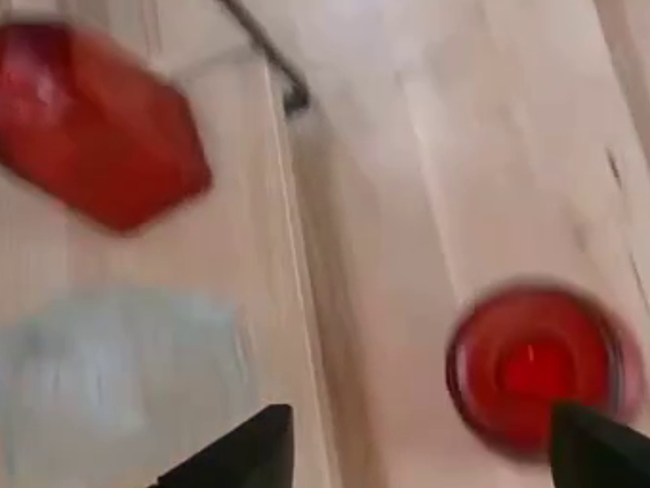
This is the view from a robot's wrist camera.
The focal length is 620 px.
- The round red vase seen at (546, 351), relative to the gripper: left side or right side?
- right
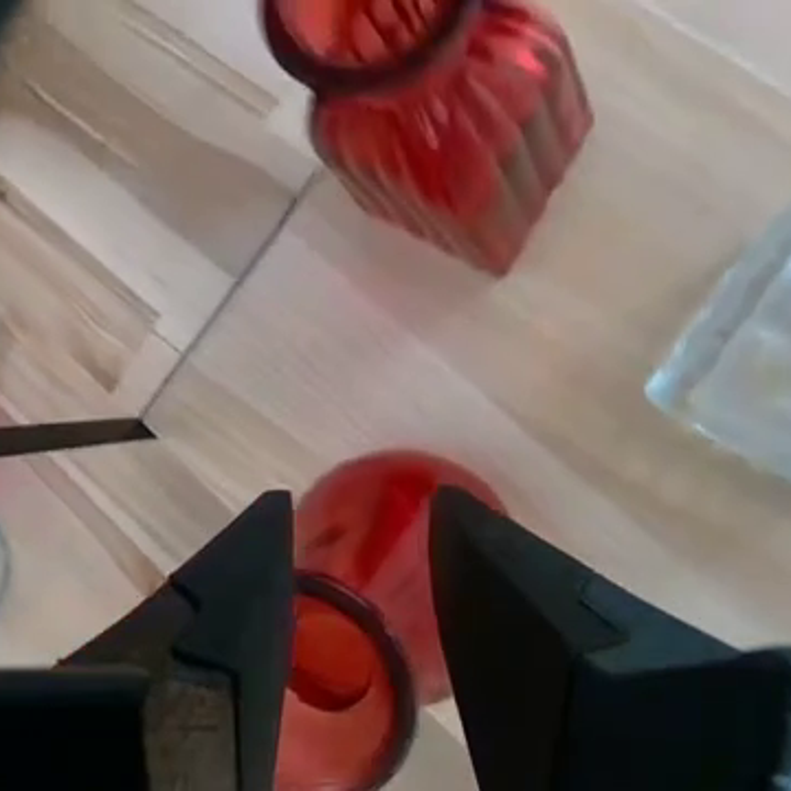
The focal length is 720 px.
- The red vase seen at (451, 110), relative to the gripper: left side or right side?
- right
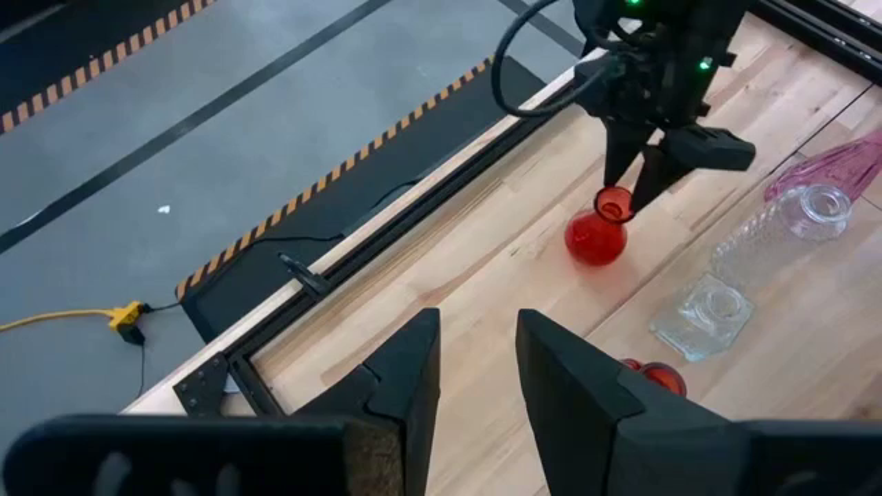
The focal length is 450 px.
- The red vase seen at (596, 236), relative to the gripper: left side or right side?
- right
